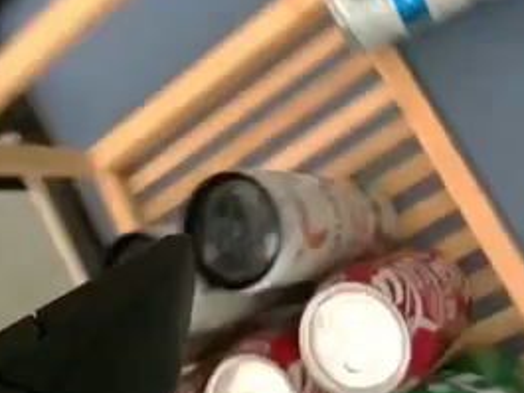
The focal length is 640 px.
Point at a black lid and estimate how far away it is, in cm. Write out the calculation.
Pixel: (230, 216)
Opposite edges: (217, 174), (251, 283)
Span in the image = √((251 - 217)² + (283 - 174)²) = 114 px
Physical span ≈ 5.1 cm
Distance = focal length · physical span / span in the image = 640 · 5.1 / 114 = 28.6 cm
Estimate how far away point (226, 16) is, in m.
0.48
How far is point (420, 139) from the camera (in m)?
0.40
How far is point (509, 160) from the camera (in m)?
0.39
